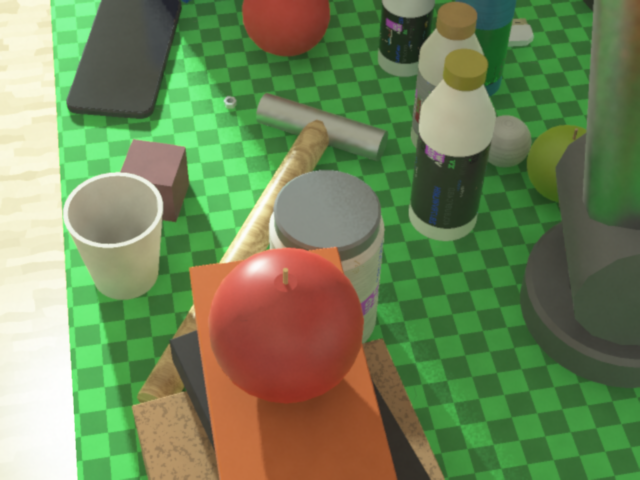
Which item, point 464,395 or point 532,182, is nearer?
point 464,395

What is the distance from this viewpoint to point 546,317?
2.652 ft

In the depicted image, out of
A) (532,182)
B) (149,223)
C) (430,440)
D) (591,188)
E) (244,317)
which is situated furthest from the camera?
(532,182)

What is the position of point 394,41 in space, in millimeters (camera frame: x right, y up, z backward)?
(65, 173, -985)

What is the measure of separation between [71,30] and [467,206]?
1.384 ft

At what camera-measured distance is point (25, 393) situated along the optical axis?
6.083ft

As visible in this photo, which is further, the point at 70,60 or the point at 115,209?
the point at 70,60

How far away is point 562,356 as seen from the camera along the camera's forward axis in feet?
2.658

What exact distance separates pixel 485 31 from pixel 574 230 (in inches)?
9.54

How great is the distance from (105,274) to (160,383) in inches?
3.84

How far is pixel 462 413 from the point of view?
0.797 metres

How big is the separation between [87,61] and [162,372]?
1.149 ft

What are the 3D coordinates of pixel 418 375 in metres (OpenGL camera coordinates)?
(0.071, -0.098, -0.816)

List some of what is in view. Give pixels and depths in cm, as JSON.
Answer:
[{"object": "cube", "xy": [161, 172], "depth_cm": 87.8}, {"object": "bottle", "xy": [452, 149], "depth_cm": 81.4}]

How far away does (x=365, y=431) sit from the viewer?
0.597m

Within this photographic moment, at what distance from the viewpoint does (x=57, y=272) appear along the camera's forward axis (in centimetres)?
201.2

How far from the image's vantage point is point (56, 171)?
2164mm

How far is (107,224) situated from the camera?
85.9 cm
